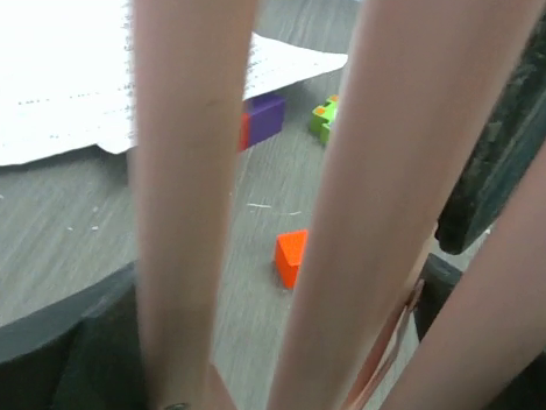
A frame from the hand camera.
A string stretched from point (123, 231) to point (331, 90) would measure 0.24 m.
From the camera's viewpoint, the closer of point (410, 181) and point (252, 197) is point (410, 181).
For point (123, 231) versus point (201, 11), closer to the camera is point (201, 11).
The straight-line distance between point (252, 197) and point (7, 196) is 0.17 m.
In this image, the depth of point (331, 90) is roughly 0.47 m.
